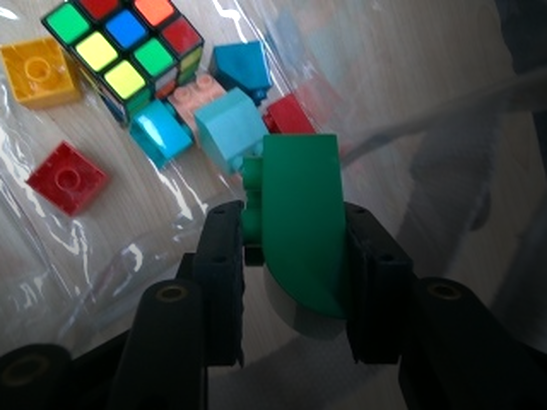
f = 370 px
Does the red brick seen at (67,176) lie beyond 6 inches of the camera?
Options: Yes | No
Yes
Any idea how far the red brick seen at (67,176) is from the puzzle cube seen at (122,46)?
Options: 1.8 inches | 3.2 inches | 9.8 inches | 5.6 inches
3.2 inches
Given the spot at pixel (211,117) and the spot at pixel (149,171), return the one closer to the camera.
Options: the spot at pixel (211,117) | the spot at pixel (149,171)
the spot at pixel (211,117)
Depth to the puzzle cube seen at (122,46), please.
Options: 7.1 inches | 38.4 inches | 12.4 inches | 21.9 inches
7.1 inches
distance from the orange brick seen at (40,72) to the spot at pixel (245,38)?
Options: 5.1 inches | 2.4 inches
5.1 inches
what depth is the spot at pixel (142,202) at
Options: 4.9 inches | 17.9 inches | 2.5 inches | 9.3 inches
9.3 inches
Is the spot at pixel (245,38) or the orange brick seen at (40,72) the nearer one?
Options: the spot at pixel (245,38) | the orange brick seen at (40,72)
the orange brick seen at (40,72)
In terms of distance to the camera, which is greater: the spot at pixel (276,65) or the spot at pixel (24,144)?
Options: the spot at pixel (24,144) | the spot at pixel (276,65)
the spot at pixel (276,65)
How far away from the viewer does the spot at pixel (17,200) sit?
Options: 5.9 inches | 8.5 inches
8.5 inches
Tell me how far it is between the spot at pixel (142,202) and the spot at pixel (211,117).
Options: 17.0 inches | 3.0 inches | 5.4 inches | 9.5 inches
3.0 inches
